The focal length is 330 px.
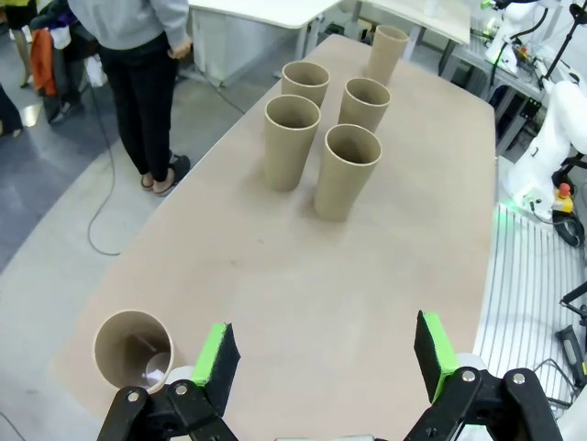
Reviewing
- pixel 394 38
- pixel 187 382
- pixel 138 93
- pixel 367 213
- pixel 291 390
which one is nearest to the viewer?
pixel 187 382

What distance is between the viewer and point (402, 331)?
0.493 meters

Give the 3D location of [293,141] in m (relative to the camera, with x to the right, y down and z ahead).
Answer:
(0.000, -0.130, 0.494)

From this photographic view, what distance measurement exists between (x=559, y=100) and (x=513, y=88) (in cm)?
155.5

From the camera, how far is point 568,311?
27.84 inches

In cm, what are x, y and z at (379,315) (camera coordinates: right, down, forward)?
(13.5, 14.0, 50.3)

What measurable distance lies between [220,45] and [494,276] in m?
2.075

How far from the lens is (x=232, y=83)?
7.408 ft

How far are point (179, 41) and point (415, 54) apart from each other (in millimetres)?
2059

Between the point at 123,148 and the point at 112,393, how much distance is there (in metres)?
1.751

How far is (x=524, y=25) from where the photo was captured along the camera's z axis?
1330mm

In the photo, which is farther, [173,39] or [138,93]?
[138,93]

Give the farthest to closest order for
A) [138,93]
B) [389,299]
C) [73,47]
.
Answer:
[73,47] → [138,93] → [389,299]

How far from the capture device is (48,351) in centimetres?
112.8

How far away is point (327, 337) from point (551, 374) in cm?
65.0

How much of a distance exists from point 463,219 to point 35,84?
2204 mm

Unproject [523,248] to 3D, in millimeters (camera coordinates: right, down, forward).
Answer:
(665, 62, 806)

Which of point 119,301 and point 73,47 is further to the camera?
point 73,47

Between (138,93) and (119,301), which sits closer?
(119,301)

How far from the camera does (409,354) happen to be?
47.2 centimetres

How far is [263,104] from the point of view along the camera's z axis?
2.448ft

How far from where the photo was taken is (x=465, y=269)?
570mm

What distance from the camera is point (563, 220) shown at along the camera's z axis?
87.1 centimetres
